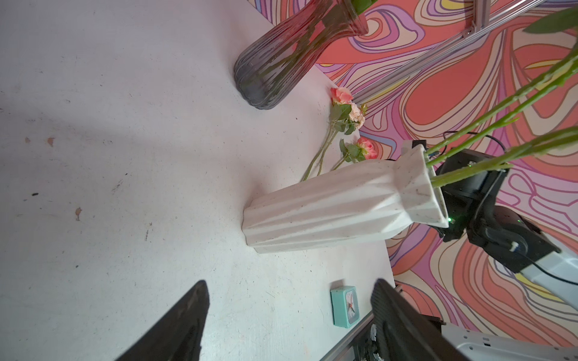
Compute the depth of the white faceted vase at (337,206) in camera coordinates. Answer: 203 mm
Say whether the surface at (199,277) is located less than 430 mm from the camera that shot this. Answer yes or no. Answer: Yes
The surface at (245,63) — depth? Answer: 345 mm
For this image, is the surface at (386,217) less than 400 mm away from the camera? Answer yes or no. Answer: Yes
